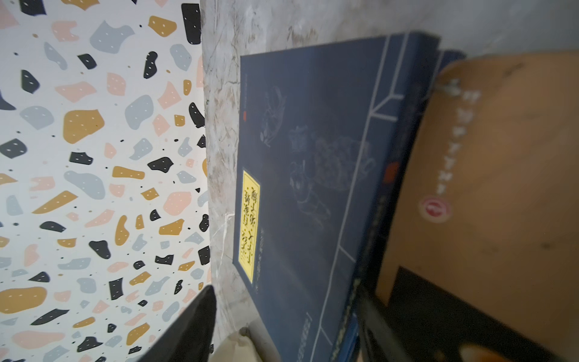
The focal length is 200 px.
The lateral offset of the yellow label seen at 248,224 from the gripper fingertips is 0.031 metres left.
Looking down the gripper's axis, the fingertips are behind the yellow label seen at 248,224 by 0.071 metres.
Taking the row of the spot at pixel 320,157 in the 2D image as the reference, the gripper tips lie below it.
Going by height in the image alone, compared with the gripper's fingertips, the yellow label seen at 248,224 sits higher.
